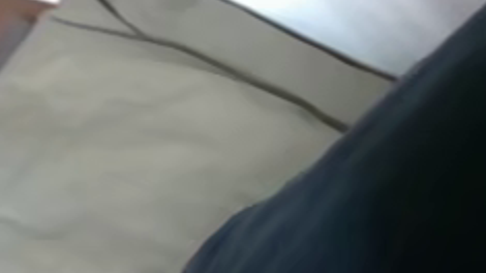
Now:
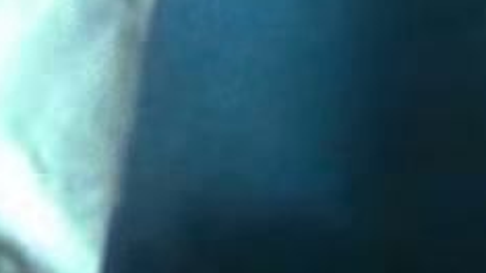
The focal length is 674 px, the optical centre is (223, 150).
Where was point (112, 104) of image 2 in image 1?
out of view
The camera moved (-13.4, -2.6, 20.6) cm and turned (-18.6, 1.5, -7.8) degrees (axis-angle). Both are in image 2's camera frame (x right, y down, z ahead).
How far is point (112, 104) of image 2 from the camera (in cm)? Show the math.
Same point in image 1: out of view, so can't triangulate
Estimated depth: about 11.2 cm
